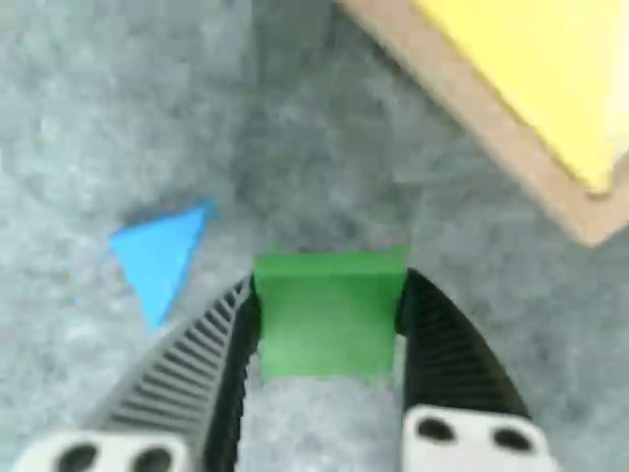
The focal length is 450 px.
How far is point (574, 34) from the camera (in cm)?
10.5
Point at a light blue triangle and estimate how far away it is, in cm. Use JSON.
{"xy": [153, 251], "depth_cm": 13.1}
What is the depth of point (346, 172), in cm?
12.2
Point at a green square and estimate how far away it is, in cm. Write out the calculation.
Position in the image: (328, 304)
Edge pixels: (261, 316), (394, 312)
Span in the image = sqrt((394 - 261)^2 + (316 - 312)^2) = 133 px
Real span ≈ 3.6 cm
Distance from the camera = focal length * real span / span in the image = 450 * 3.6 / 133 = 12.2 cm
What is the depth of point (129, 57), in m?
0.112
